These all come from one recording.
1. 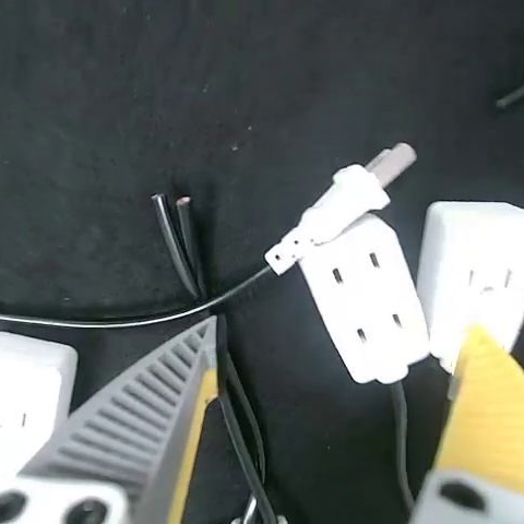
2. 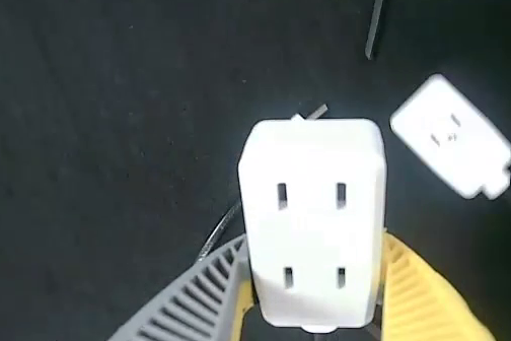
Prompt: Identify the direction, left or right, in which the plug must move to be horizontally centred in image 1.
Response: left

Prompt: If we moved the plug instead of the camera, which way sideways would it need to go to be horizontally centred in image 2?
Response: left

